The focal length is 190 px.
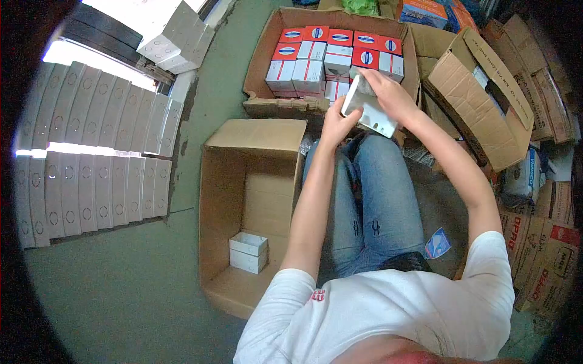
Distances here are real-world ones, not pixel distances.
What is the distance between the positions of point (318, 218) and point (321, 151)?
14.0cm

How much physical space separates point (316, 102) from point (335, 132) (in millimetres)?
273

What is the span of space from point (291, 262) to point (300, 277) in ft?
0.16

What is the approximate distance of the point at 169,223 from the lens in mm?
382

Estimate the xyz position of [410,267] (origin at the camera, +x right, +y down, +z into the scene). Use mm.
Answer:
(279, 208, 387)

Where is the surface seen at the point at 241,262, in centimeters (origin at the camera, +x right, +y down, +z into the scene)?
(-24.4, 30.8, 68.8)

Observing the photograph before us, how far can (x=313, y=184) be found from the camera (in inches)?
15.00

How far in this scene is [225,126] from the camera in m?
0.54

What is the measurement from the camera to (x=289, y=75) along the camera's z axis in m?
0.71

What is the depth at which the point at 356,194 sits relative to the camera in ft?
1.58

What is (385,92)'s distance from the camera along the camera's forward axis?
298 millimetres

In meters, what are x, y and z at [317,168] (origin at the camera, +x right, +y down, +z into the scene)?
(0.033, -0.039, 0.387)

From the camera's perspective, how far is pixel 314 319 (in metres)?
0.21

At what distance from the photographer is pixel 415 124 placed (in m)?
0.29

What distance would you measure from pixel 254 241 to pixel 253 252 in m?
0.07

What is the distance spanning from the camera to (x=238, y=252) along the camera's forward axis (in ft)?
2.25

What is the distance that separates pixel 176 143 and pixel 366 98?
0.47 meters
